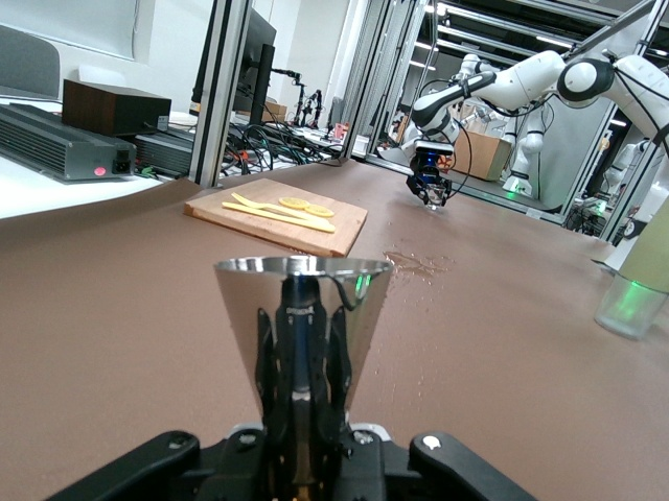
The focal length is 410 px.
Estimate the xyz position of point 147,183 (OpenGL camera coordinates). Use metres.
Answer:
(-0.322, 0.122, -0.684)

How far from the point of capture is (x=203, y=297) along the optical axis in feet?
1.246

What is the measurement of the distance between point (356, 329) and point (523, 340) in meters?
0.460

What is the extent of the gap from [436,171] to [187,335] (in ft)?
3.488

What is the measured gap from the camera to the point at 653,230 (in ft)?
1.904

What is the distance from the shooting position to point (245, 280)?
97mm

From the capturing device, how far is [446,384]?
1.177 feet

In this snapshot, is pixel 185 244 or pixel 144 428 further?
pixel 185 244

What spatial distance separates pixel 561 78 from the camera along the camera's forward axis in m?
1.102

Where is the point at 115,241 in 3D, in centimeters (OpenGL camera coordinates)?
(-24.0, 1.4, -43.5)

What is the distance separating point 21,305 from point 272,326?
0.299m

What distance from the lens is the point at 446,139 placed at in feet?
4.169

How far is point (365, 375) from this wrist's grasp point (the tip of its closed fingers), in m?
0.181

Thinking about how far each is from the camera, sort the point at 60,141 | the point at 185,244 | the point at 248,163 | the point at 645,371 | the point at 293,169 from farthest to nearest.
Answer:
the point at 293,169
the point at 248,163
the point at 60,141
the point at 645,371
the point at 185,244

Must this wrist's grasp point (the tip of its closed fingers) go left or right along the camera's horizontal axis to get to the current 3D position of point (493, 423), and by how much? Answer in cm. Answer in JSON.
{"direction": "right", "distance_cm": 13.7}

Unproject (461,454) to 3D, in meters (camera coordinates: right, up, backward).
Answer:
(0.031, -0.051, -0.102)

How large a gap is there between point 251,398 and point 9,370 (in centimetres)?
14.5

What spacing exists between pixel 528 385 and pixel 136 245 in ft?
1.424

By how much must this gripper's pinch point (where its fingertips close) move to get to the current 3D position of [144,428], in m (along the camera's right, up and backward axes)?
(-0.100, -0.037, -0.065)

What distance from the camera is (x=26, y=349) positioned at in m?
0.260

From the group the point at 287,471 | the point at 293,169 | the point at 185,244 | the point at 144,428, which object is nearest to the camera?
the point at 287,471

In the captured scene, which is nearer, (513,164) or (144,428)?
(144,428)

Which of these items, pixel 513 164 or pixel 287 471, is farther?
pixel 513 164

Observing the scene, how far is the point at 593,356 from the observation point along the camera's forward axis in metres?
0.510

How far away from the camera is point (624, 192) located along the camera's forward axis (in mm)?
1612

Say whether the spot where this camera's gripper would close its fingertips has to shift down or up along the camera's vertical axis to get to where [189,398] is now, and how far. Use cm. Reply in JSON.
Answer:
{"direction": "down", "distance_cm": 3.1}

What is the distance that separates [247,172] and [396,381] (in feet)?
2.390
